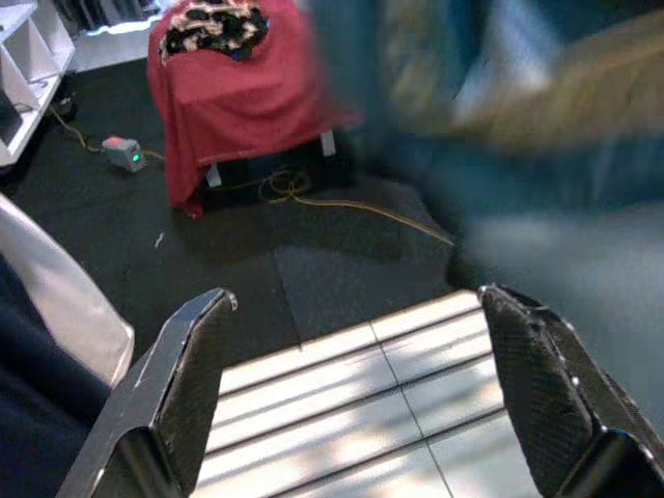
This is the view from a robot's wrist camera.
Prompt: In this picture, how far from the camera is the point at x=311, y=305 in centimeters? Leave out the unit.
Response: 110.3

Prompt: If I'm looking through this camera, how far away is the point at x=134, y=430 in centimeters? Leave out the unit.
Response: 6.5

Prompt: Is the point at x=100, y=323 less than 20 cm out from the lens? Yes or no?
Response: No

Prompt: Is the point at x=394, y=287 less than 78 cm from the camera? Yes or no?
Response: No

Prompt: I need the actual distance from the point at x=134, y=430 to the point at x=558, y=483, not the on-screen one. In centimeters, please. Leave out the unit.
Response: 7.4

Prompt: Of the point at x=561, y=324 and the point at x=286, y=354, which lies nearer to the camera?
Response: point at x=561, y=324

